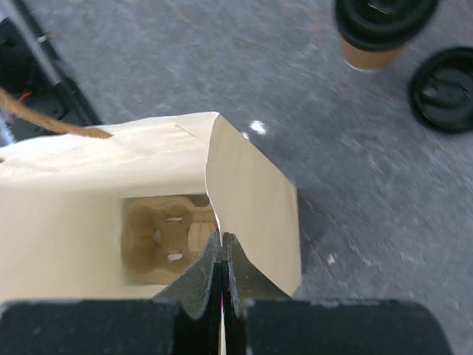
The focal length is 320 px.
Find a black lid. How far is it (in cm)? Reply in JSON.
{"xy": [452, 86], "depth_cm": 34.4}
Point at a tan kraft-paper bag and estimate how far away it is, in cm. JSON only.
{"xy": [44, 210], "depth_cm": 28.3}
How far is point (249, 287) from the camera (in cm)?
8.5
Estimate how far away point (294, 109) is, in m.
0.39
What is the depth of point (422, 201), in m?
0.35
